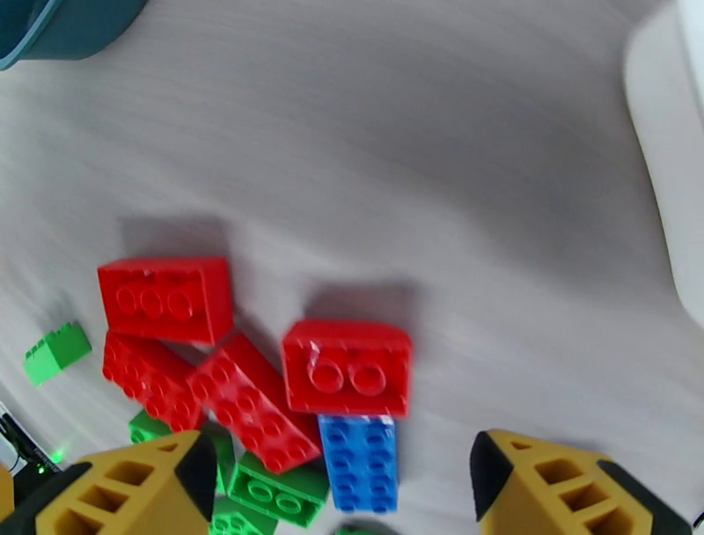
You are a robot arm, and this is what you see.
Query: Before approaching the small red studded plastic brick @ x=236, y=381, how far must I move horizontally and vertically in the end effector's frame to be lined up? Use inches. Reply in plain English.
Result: In the gripper frame, pointing the fingers straight at the small red studded plastic brick @ x=236, y=381 calls for a shift of 2.0 inches to the left and 0.9 inches down.
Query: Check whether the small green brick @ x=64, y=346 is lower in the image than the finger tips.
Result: No.
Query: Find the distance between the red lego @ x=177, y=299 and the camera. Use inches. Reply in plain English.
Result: The red lego @ x=177, y=299 sits about 5.5 inches away.
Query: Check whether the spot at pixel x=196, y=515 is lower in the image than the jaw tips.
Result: Yes.
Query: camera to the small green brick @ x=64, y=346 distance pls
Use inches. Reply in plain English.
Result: Roughly 6.6 inches from the viewpoint.
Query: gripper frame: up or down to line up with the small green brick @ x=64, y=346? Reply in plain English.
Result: In the gripper frame, pointing straight at the small green brick @ x=64, y=346 requires the gripper to move down.
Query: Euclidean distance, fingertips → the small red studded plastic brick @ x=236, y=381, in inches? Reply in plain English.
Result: Estimated at 3.0 inches.
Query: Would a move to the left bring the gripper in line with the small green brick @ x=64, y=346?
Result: Yes
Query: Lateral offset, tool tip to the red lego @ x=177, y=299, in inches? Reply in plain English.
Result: Best guess: 2.8 inches to the left.
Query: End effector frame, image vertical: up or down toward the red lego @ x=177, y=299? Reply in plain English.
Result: Go up to aim at the red lego @ x=177, y=299.
